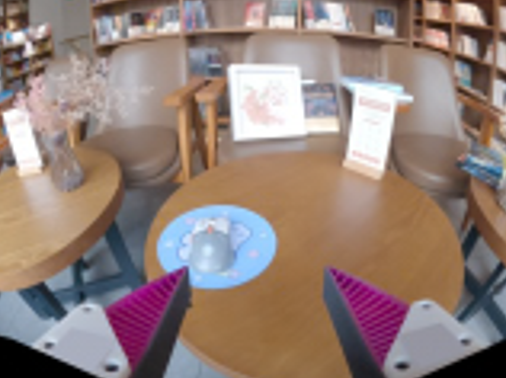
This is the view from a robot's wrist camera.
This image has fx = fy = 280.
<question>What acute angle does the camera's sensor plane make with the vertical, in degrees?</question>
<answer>35</answer>
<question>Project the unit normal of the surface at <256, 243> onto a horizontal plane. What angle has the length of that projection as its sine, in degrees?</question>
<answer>1</answer>
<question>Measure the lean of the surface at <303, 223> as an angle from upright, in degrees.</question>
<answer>90</answer>
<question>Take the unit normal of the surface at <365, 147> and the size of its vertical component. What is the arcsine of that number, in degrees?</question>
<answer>1</answer>
